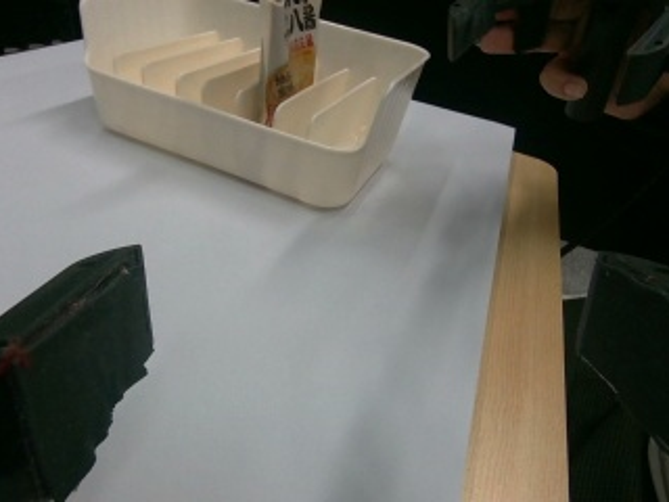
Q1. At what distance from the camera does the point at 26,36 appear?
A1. That's 1904 millimeters.

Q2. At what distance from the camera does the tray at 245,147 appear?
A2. That's 294 millimeters.

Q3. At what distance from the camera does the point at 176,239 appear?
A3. That's 259 millimeters.

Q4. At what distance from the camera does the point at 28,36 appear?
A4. That's 1908 millimeters.

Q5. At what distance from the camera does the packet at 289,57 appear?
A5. That's 302 millimeters.

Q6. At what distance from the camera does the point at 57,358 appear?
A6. That's 63 millimeters.

